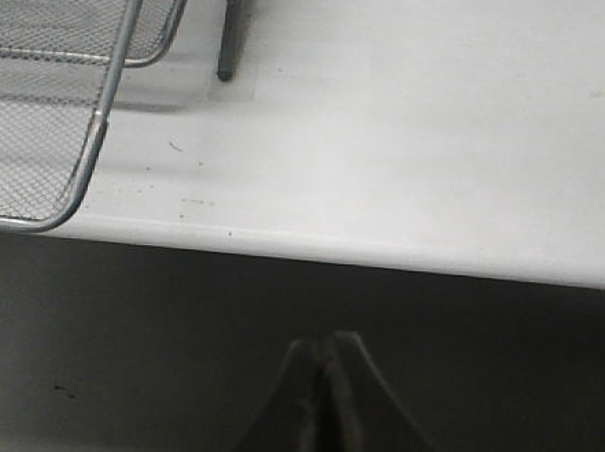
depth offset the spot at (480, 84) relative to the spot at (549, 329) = -0.661 meters
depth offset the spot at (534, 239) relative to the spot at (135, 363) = -0.750 meters
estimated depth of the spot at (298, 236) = 0.401 meters
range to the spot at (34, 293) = 1.206 meters
